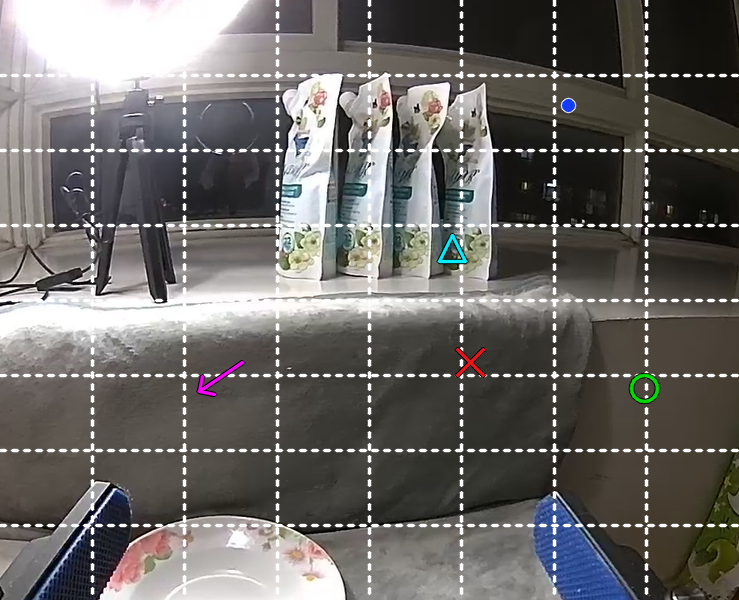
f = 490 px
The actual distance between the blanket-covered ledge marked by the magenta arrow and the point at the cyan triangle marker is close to 35cm.
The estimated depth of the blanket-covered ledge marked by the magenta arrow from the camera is 33cm.
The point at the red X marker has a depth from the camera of 38cm.
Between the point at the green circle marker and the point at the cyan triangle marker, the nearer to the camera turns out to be the point at the green circle marker.
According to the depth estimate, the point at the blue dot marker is 115cm from the camera.
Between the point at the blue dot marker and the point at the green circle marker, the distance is 96cm.
